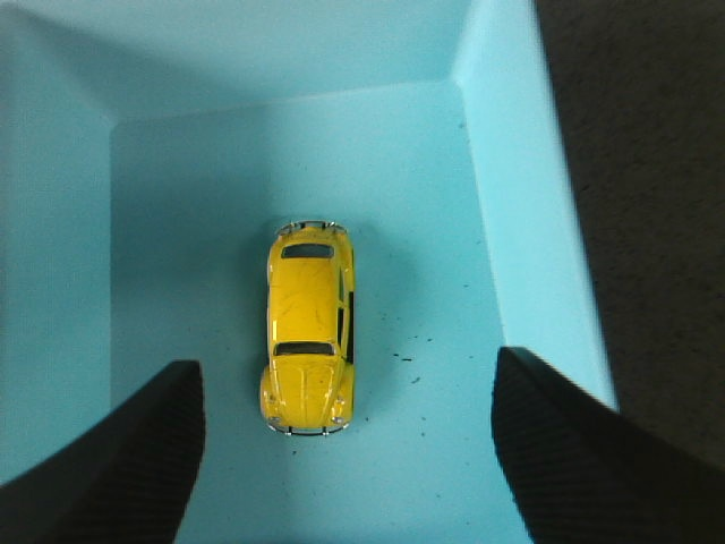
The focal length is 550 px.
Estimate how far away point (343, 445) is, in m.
0.291
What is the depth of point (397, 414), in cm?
29.4
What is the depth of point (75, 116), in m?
0.295
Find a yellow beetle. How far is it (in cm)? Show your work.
Location: (308, 376)
Edge pixels: (267, 328), (352, 328)
Apparent size = 352 - 267 = 85 px
Real size ~ 4.2 cm
Distance from the camera = focal length * real size / apparent size = 550 * 4.2 / 85 = 27.2 cm
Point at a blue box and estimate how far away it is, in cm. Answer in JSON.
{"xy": [175, 129], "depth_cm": 34.3}
